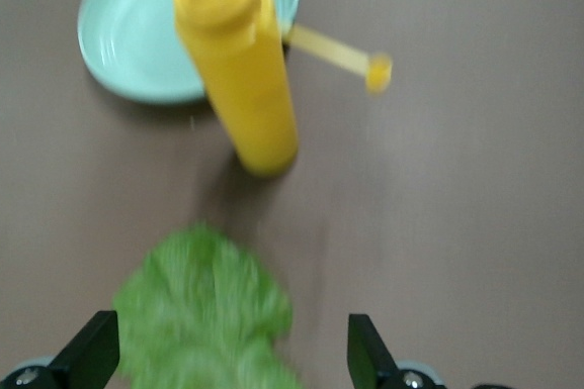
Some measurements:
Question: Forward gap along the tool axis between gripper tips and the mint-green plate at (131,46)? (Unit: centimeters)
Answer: 20.9 cm ahead.

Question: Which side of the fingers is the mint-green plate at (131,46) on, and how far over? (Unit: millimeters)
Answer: 106 mm left.

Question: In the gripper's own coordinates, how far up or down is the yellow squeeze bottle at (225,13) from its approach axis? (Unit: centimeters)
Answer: It's 12.7 cm up in the gripper's frame.

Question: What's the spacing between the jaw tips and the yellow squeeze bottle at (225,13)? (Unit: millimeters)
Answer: Estimated at 128 mm.

